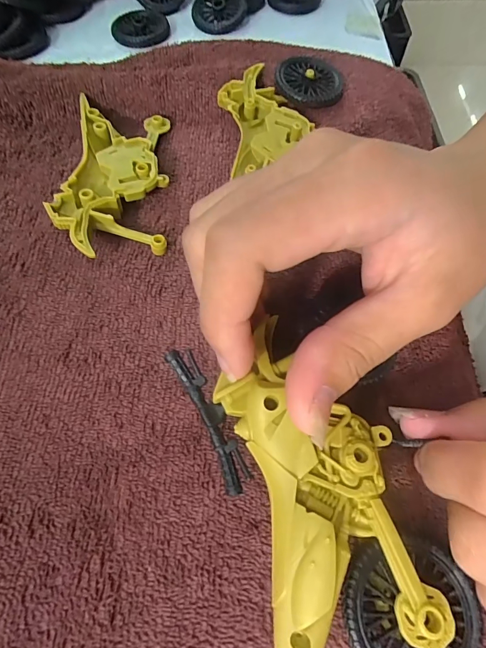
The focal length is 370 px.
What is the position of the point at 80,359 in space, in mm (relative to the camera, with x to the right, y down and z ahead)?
(-65, 14, 150)

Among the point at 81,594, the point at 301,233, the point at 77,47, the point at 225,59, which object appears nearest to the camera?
the point at 301,233

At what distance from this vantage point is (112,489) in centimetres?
12.8

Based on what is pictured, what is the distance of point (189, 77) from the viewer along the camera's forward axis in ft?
0.681

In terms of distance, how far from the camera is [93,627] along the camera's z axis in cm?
11.1

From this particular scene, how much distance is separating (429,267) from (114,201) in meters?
0.138

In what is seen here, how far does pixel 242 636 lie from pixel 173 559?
2.9 centimetres

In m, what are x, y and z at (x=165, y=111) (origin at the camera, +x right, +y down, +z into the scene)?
(-0.044, -0.121, 0.213)

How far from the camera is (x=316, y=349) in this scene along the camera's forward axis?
4.15 inches

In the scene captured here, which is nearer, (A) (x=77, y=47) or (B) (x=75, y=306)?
(B) (x=75, y=306)

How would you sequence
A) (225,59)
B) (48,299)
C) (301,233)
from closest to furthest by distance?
(301,233)
(48,299)
(225,59)

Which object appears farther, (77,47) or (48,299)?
(77,47)

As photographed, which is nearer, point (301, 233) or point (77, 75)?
point (301, 233)

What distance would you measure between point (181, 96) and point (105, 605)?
0.234 meters

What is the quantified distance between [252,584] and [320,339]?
0.079 metres

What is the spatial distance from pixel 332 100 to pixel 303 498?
20.3cm

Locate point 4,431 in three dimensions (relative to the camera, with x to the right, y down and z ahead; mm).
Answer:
(-88, 40, 137)

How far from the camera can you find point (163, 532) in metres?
0.123

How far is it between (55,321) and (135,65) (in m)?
0.164

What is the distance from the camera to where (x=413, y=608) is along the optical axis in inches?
3.79

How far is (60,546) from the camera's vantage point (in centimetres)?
12.1

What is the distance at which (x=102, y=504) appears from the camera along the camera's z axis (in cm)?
12.6

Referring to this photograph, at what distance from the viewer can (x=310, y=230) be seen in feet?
0.303
